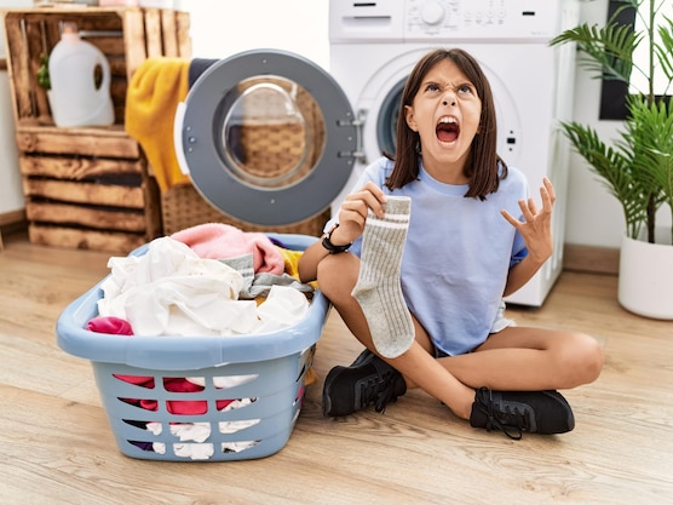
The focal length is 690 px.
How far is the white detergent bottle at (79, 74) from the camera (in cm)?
236.7
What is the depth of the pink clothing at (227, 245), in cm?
148.9
